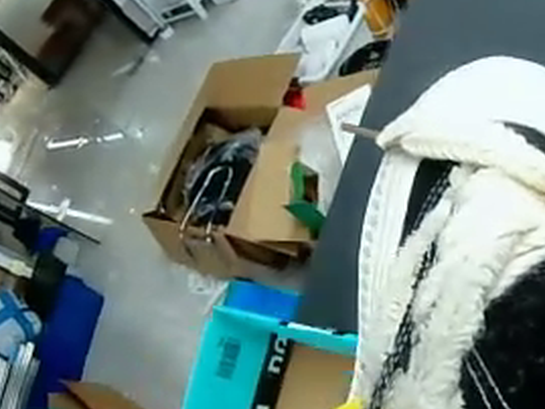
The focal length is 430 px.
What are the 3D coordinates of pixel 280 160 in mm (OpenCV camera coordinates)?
(21, -124, 1227)

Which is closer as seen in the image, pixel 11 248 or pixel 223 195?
pixel 223 195

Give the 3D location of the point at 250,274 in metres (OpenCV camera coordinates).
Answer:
(-0.075, 0.222, 1.375)

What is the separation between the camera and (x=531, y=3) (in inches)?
20.41

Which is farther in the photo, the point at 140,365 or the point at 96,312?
the point at 96,312

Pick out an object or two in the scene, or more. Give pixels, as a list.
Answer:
- shoe (507,260)

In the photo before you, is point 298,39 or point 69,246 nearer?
point 298,39

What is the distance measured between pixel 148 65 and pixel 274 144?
209.3 centimetres

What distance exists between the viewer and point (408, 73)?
0.577 m

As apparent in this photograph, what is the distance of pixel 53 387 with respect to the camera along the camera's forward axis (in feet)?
5.799

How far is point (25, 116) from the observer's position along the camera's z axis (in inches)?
172.15

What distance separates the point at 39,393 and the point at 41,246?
2.800ft

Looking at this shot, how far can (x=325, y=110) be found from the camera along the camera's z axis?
1.168m

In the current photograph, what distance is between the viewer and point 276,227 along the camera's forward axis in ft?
3.696

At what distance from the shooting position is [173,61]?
275.2 centimetres

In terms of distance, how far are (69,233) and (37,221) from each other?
9.64 inches

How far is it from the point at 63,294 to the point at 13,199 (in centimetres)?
60.5

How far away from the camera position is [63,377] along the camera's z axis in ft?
5.958
